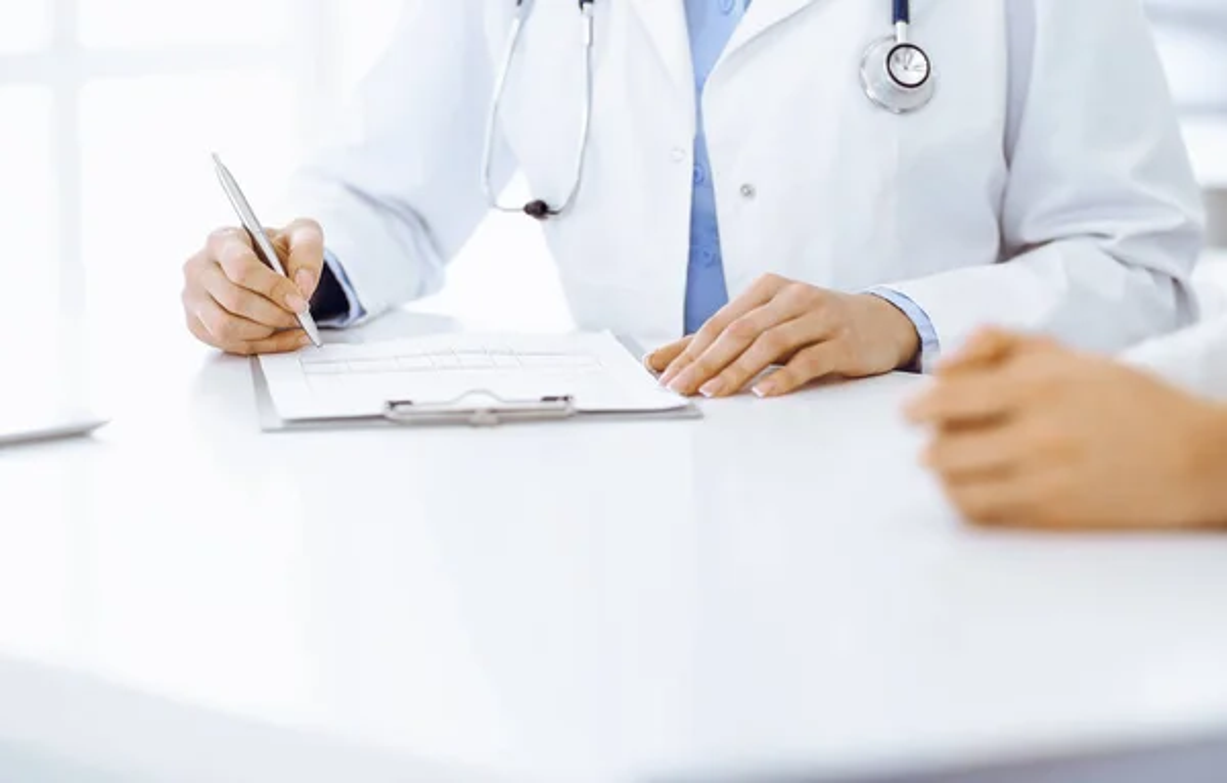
Measured in 3D, the distance from the metal clip on clipboard seen at (479, 411) to the stethoscope chest piece seen at (898, 76) is 41 cm.
The overall length of the metal clip on clipboard seen at (479, 411) works out to 9 cm.
Of the metal clip on clipboard seen at (479, 411) and the stethoscope chest piece, the more remote from the camera is the stethoscope chest piece.
To fit around the stethoscope chest piece, the fingers should spread 4 cm.
The true width of the silver pen seen at (260, 238) is 1 cm.
